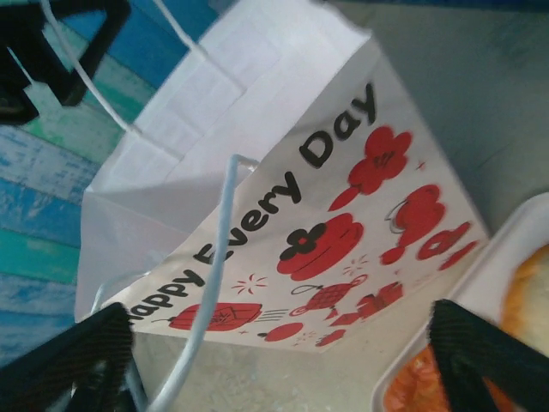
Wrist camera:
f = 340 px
From the lens, the spot at (37, 26) is about 205 mm away.
From the lens, the spot at (80, 195) is about 578 mm away.
From the lens, the spot at (491, 290) is about 293 mm away.
From the lens, the spot at (15, 257) is about 566 mm away.
From the lens, the spot at (421, 89) is about 413 mm away.
From the lens, the spot at (19, 45) is about 207 mm away.
Looking through the camera, the spot at (175, 159) is about 299 mm away.
